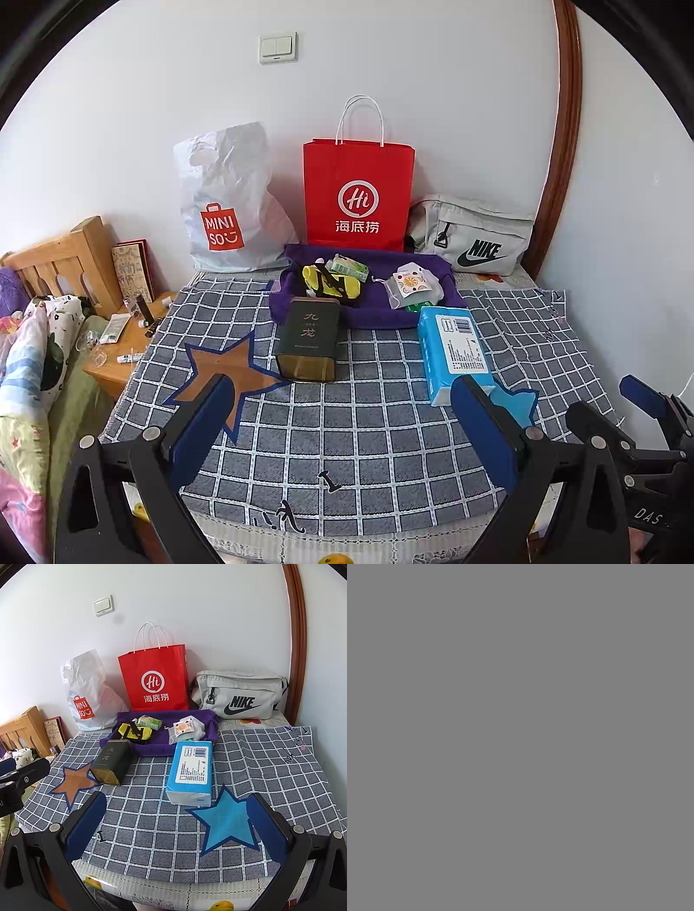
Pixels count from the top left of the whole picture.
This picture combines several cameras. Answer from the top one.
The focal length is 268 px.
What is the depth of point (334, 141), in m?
0.538
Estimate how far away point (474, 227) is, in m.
0.562
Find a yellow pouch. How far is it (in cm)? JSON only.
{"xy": [325, 284], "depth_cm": 49.8}
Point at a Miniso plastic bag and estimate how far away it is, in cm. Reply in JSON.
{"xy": [230, 204], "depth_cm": 44.3}
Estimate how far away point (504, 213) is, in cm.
56.1
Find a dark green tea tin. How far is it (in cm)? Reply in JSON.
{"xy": [309, 341], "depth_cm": 35.8}
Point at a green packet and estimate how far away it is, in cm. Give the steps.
Pixel: (347, 266)
Edges: (328, 261), (368, 275)
Span in pixels = √((368 − 328)² + (275 − 261)²) = 42 px
True span ≈ 8.4 cm
Depth = focal length × true span ÷ span in pixels = 268 × 8.4 ÷ 42 = 53.6 cm
